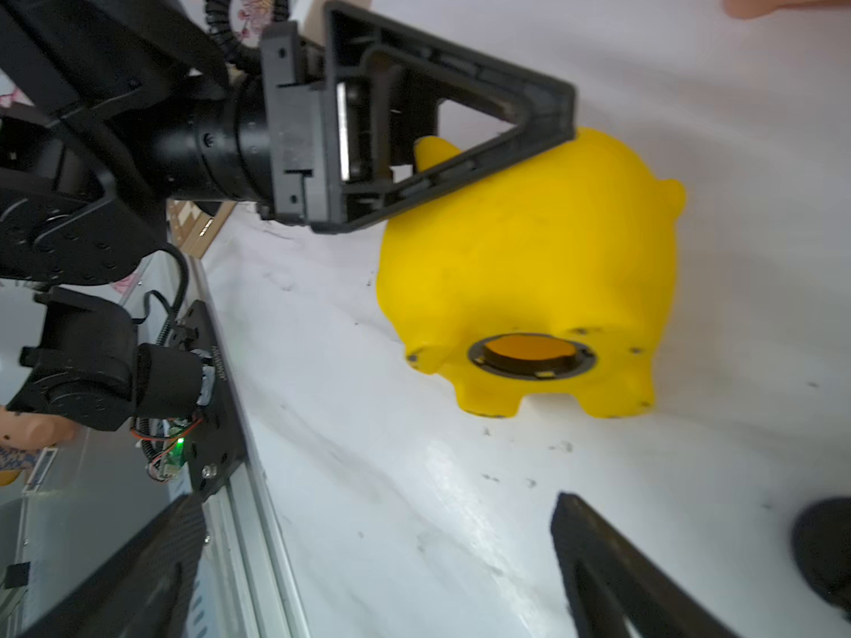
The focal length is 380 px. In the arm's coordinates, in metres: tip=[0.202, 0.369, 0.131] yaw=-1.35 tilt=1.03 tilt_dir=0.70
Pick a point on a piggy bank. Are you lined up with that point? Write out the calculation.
Piggy bank: pixel (525, 285)
Going straight down, the gripper lands at: (527, 501)
Offset right in the image ~ 0.036 m
Offset up in the image ~ 0.061 m
Image right, in the arm's axes = (cos(yaw), sin(yaw)) = (cos(-1.35), sin(-1.35)) = (0.219, -0.976)
Image up, in the arm's axes = (-sin(yaw), cos(yaw)) = (0.976, 0.219)
Move = offset right * image right + offset up * image up = 0.036 * (0.219, -0.976) + 0.061 * (0.976, 0.219) = (0.067, -0.022) m
Goal = tip + move = (0.202, 0.369) + (0.067, -0.022) = (0.269, 0.347) m
Length of the move = sqrt(0.067**2 + (-0.022)**2) = 0.071 m
Lined up (within 0.02 m)? 0.071 >= 0.02, so no
